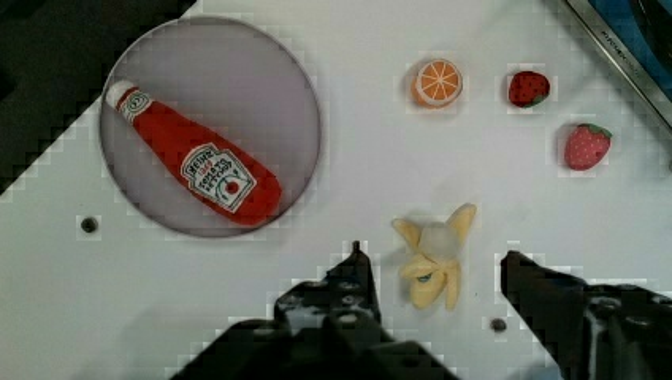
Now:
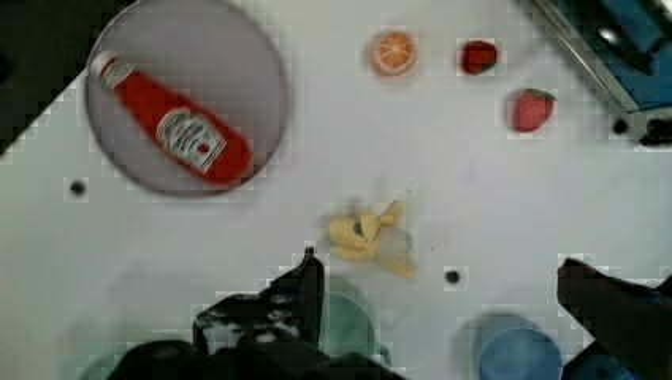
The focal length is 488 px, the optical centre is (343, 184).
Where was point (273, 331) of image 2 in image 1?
on the gripper
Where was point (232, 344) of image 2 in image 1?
on the gripper
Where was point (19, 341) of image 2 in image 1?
out of view
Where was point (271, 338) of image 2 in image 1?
on the gripper
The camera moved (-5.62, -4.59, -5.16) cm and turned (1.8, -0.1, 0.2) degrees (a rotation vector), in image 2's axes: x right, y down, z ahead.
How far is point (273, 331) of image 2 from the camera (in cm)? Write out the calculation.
Match in image 1: it moves with the camera, so can't triangulate
Estimated depth ~ 10.4 cm
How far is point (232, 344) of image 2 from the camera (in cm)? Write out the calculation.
Match in image 1: it moves with the camera, so can't triangulate
Estimated depth ~ 10.6 cm
